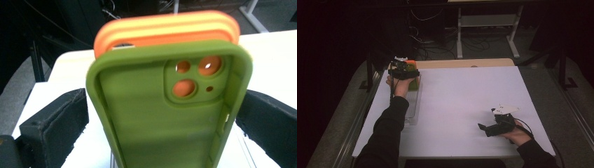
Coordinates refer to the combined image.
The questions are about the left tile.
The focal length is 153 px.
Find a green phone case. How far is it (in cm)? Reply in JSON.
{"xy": [168, 115], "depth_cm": 9.0}
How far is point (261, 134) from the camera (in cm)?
7.4
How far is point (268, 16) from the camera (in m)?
1.522
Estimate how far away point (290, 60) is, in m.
0.250
